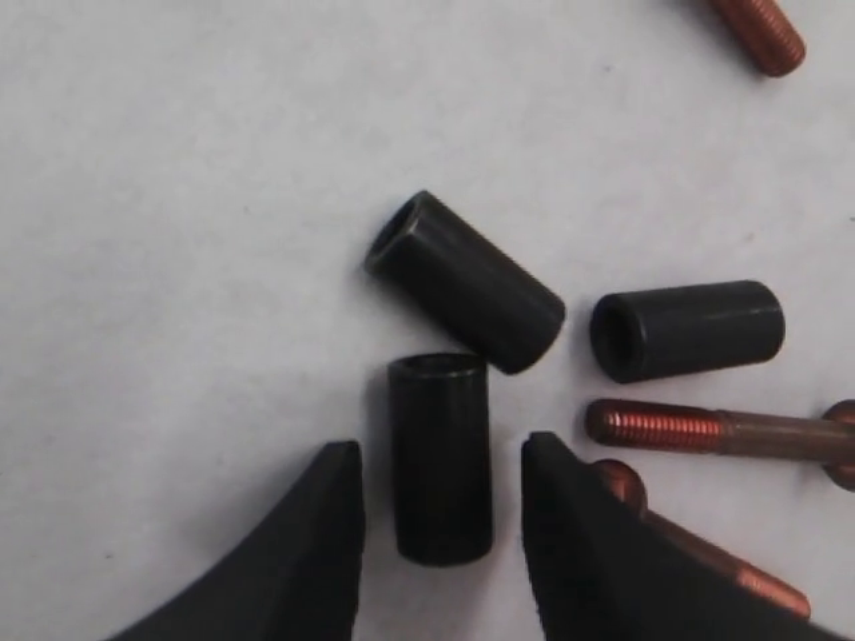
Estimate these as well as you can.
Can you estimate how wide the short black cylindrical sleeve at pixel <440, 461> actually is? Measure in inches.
0.7 in or so.

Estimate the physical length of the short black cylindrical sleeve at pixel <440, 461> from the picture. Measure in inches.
It comes to about 1.4 in.

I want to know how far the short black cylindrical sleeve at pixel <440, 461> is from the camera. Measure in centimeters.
10.8 cm from the camera.

